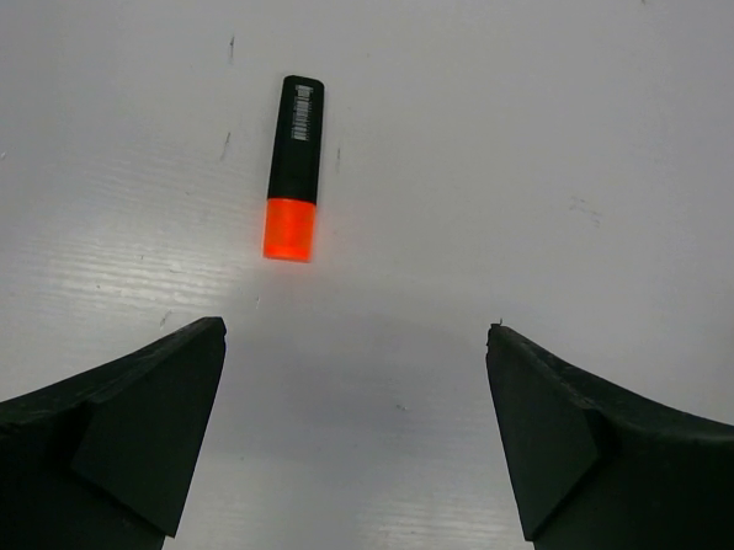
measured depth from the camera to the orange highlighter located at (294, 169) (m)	0.27
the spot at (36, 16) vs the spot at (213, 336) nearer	spot at (213, 336)
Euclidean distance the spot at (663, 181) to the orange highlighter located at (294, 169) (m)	0.27
